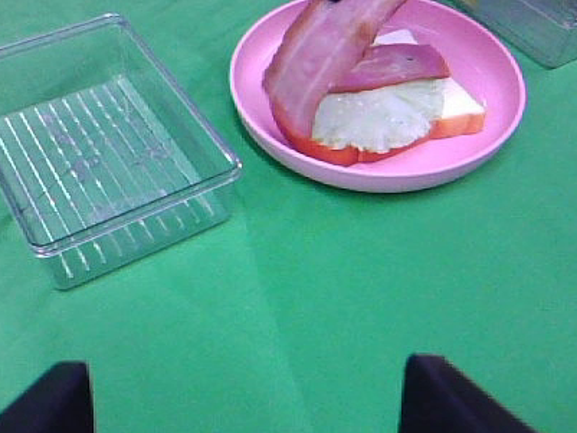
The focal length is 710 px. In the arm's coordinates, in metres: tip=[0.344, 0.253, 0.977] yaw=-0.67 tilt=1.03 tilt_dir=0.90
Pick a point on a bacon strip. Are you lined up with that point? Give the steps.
Bacon strip: at (327, 38)
Spot straight below the gripper: below the picture
Offset right in the picture ≈ 0.056 m
Offset up in the picture ≈ 0.315 m
Picture right, in the arm's axes = (cos(yaw), sin(yaw)) = (cos(-0.67), sin(-0.67)) = (0.784, -0.621)
Picture up, in the arm's axes = (-sin(yaw), cos(yaw)) = (0.621, 0.784)
Move = offset right × picture right + offset up × picture up = 0.056 × (0.784, -0.621) + 0.315 × (0.621, 0.784) = (0.240, 0.212) m
Goal = tip + move = (0.344, 0.253) + (0.240, 0.212) = (0.584, 0.465) m
Distance to move = √(0.240² + 0.212²) = 0.320 m
Lined up (within 0.02 m)? 0.320 ≥ 0.02, so no
